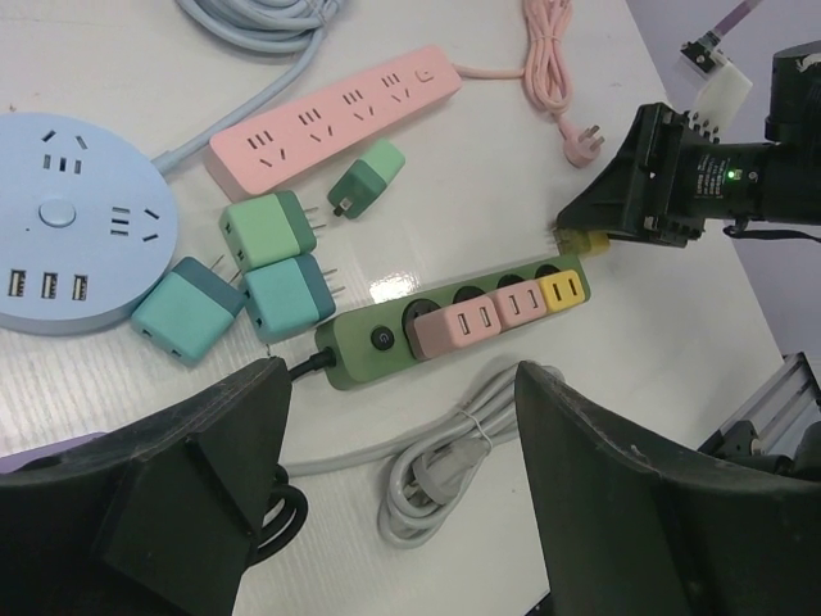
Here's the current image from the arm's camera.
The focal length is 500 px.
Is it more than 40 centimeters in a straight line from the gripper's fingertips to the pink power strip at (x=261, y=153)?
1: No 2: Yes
1
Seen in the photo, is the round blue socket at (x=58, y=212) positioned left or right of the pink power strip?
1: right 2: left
2
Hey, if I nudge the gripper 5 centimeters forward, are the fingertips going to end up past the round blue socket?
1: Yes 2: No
2
